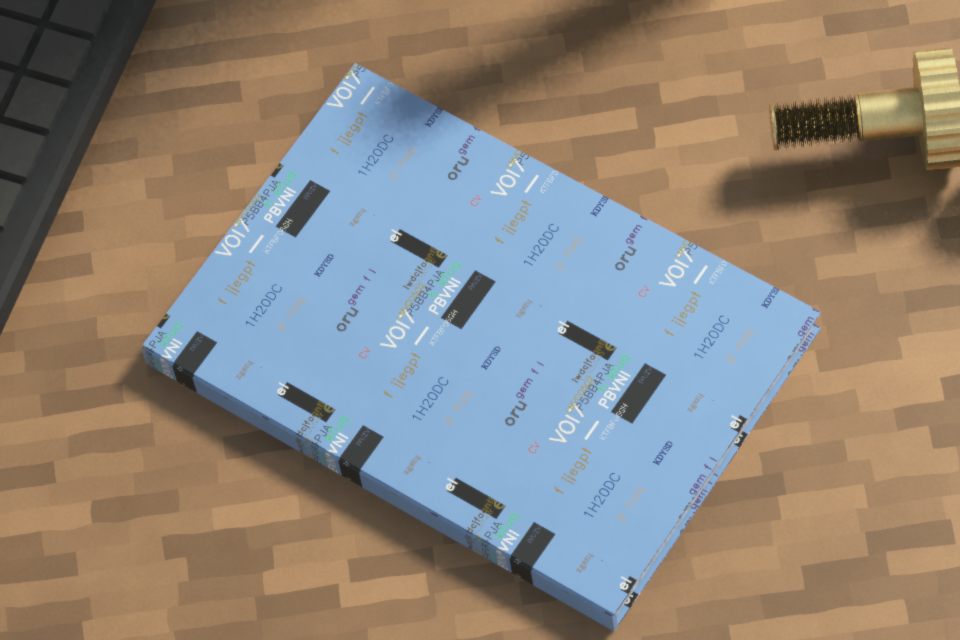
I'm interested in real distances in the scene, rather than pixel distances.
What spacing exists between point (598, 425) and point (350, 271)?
97 millimetres

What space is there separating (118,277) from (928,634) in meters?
0.288

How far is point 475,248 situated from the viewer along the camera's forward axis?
1347 millimetres

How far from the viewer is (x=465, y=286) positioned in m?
1.341

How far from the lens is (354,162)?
4.477 ft

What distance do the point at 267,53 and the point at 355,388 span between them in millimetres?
136

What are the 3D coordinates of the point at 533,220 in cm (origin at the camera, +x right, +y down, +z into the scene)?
(1.7, -3.2, 135.0)

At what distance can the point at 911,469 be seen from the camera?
1312 mm

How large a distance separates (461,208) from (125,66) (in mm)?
130

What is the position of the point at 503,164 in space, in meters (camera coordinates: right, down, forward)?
(0.008, -0.050, 1.360)

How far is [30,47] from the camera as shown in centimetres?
139.2

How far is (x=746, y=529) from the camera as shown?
1.307 metres

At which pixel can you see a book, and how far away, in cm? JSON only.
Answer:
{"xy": [484, 343], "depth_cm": 133.1}

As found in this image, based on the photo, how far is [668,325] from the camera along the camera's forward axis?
1.329 meters

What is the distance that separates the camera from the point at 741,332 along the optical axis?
132.6 cm
